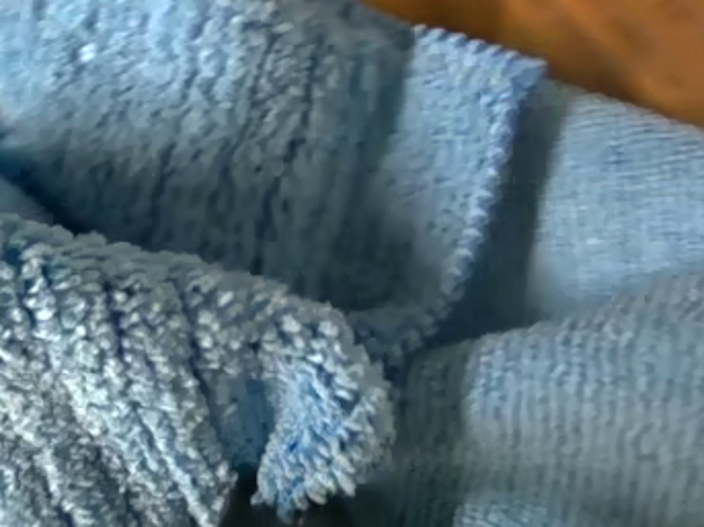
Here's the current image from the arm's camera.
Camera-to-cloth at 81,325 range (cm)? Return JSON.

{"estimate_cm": 9.0}

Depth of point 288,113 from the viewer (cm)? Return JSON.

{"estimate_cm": 10.3}

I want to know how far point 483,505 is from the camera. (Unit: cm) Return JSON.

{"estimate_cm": 10.2}

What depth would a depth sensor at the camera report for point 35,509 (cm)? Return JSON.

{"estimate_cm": 9.3}

